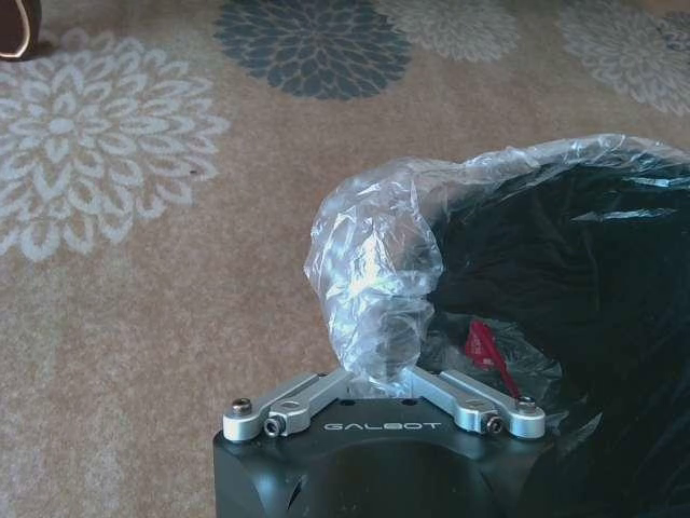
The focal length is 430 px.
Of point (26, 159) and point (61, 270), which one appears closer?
point (61, 270)

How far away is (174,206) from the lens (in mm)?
557

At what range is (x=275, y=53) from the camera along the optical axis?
29.79 inches

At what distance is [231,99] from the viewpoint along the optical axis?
0.677 m

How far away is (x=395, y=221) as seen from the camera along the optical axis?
0.157 m

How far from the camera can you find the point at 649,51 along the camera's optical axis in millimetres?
1020

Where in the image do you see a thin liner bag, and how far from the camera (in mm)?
[377, 259], 155 mm

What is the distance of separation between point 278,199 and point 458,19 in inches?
25.80

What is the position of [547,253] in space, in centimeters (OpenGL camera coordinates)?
(10.8, 0.6, -22.8)

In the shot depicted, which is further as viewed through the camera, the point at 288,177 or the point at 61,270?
the point at 288,177

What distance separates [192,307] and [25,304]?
17.5cm

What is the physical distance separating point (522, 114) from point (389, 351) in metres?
0.783

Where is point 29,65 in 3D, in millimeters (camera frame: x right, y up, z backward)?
(-479, 301, -635)

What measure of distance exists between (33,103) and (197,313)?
411 mm

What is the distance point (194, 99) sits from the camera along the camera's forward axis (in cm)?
66.2

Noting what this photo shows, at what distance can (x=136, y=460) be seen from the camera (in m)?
0.406

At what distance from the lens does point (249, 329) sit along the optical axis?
0.494 meters

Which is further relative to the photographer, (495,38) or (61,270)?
(495,38)
